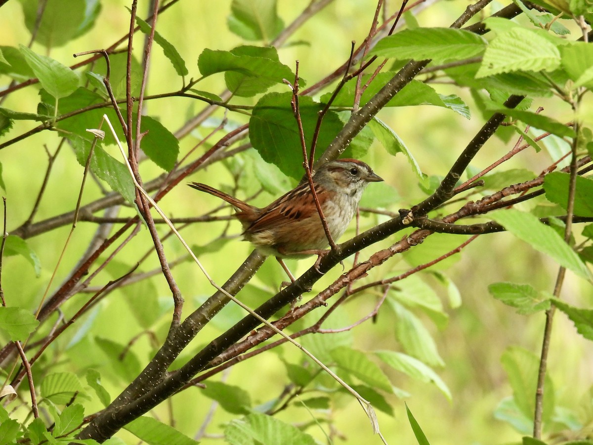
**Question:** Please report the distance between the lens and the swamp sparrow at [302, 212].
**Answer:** Close to 57.1 cm.

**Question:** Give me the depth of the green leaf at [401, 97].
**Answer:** Close to 44.1 cm.

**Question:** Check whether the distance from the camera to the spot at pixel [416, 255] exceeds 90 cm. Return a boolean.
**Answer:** false

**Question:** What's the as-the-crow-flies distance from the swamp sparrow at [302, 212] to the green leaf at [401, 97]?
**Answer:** approx 14.7 cm

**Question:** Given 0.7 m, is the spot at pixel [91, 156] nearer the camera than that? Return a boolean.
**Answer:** true

